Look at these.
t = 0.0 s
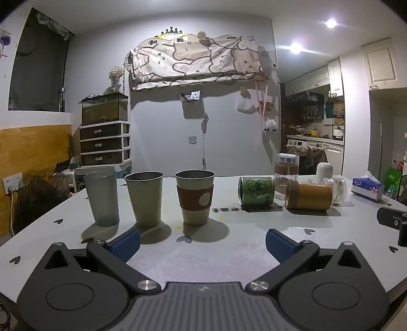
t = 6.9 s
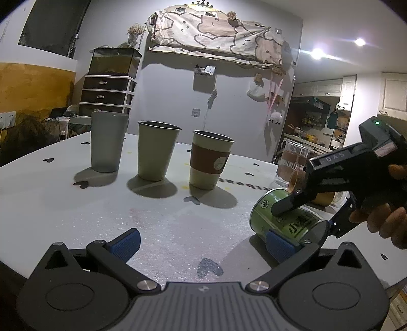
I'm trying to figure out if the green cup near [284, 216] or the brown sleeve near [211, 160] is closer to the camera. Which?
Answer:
the green cup
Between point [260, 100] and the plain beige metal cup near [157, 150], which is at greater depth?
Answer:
point [260, 100]
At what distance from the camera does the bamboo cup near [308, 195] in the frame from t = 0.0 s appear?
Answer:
around 16.2 in
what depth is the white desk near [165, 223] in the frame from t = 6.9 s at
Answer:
around 9.3 in
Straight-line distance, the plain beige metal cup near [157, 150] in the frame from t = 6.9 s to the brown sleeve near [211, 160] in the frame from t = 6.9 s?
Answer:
around 3.8 in
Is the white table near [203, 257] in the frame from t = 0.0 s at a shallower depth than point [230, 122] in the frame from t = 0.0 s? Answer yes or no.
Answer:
yes
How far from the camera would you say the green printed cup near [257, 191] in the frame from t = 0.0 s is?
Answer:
around 17.6 in
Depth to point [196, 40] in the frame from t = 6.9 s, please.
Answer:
around 39.8 in
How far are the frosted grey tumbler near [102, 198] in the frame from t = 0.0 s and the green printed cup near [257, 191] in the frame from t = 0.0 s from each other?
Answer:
around 13.9 in
